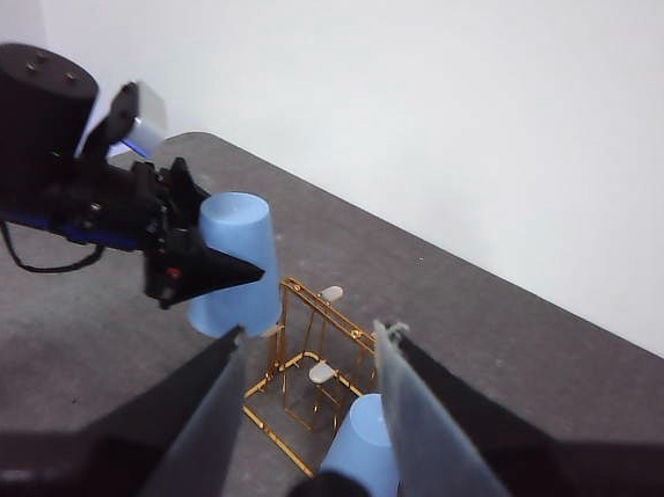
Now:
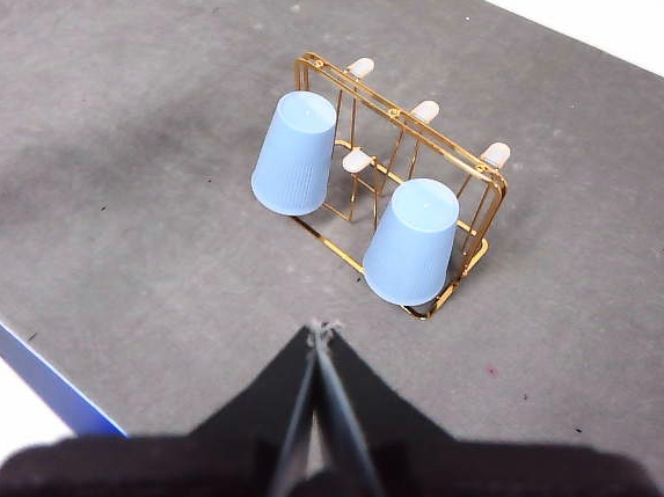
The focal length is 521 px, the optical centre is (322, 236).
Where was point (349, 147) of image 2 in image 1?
[316, 359]
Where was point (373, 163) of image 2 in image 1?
[336, 376]
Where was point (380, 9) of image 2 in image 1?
[348, 245]
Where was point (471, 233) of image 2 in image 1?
hidden
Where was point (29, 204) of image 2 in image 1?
[3, 392]
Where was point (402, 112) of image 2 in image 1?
[363, 334]
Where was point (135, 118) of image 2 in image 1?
[121, 319]
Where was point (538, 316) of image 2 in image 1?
out of view
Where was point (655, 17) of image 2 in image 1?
[574, 272]
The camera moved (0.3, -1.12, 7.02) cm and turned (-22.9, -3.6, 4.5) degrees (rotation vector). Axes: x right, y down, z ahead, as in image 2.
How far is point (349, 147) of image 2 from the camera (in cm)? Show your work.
In image 1: (316, 359)
Lens distortion: small
Corrected for the turn = (316, 359) rotated by (22.9, 3.6, -4.5) degrees = (350, 147)
Disparity in x = 350 − 349 = 1 px, too small to triangulate
Depth by eye ≈ 64.3 cm
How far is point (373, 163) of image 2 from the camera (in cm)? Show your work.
In image 1: (336, 376)
Lens distortion: small
Corrected for the turn = (336, 376) rotated by (22.9, 3.6, -4.5) degrees = (371, 162)
Disparity in x = 371 − 373 = -2 px, too small to triangulate
Depth by eye ≈ 63.3 cm
